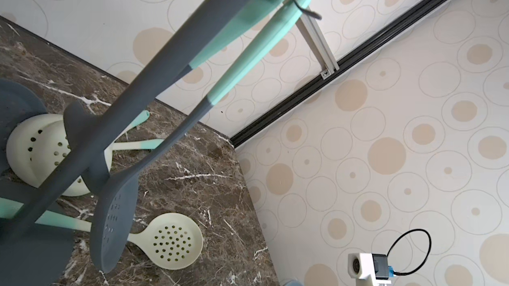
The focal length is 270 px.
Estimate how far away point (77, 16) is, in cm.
52.5
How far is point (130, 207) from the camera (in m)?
0.317
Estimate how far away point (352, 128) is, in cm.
86.3
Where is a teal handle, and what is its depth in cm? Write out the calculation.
Location: (286, 16)
Opposite edges: (211, 103), (296, 5)
Span in the image = sqrt((296 - 211)**2 + (103 - 5)**2) = 130 px
True span ~ 9.4 cm
Distance = focal length * true span / span in the image = 270 * 9.4 / 130 = 19.5 cm
